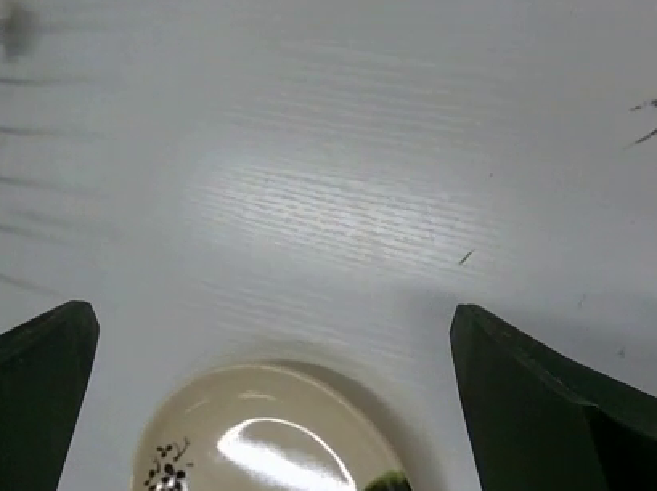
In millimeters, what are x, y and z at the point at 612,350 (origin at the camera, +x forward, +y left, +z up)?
(239, -105, -39)

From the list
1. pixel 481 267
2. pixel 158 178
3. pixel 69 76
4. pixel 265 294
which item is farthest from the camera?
pixel 69 76

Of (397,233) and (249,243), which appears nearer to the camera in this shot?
(397,233)

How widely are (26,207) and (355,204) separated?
0.206 meters

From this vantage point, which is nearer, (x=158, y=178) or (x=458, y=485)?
(x=458, y=485)

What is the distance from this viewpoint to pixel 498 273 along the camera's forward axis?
255 millimetres

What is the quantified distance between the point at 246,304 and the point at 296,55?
11.9 cm

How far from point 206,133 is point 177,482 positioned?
0.174 m

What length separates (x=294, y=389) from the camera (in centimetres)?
27.9

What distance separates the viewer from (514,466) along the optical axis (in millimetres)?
110

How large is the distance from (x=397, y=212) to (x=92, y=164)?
0.578ft

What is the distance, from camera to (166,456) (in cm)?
31.0

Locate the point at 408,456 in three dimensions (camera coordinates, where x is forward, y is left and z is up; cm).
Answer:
(27.0, -3.4, -8.9)

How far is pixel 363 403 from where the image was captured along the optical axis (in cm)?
27.8

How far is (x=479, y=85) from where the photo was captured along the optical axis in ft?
0.847

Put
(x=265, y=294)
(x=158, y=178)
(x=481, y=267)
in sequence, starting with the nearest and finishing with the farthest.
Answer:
(x=481, y=267), (x=265, y=294), (x=158, y=178)

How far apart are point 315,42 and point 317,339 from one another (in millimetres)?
135

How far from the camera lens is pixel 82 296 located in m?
0.343

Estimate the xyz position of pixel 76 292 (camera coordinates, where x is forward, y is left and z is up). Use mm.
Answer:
(345, 141, -26)

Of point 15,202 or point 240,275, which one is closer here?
point 240,275

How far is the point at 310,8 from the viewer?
288 mm

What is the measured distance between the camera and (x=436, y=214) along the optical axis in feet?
0.870
